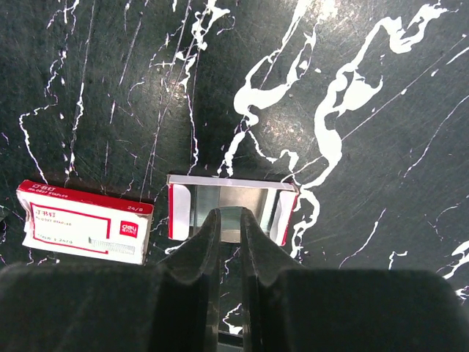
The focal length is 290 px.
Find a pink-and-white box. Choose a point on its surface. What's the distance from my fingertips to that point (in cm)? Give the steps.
Where the fingertips would meet: pixel (232, 217), depth: about 14.9 cm
Pink-and-white box: pixel (70, 221), depth: about 15.5 cm
Forward = object depth - fingertip depth = 15.5 - 14.9 = 0.6 cm
Right of the fingertips: about -8.8 cm
Down from the fingertips: about 0.4 cm
Distance = sqrt(forward^2 + right^2 + down^2) = sqrt(0.6^2 + (-8.8)^2 + 0.4^2) = 8.8 cm
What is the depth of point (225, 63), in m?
0.127
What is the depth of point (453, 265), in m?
0.199
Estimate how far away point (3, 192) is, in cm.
15.8
